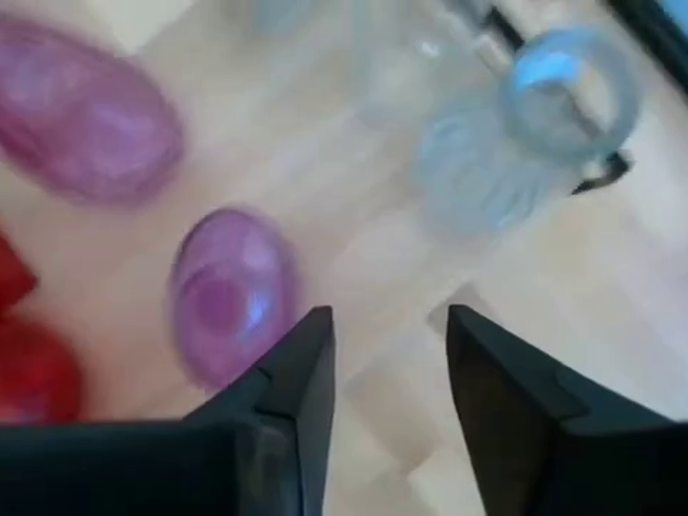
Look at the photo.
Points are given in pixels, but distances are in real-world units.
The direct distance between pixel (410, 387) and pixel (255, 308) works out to 19.7 centimeters.
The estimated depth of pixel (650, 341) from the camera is 39.1 centimeters.
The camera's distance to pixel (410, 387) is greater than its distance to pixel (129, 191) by 17.0 centimeters.
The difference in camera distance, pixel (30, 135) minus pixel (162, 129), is -4.3 centimeters.
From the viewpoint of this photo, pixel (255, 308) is 22.5 centimeters away.
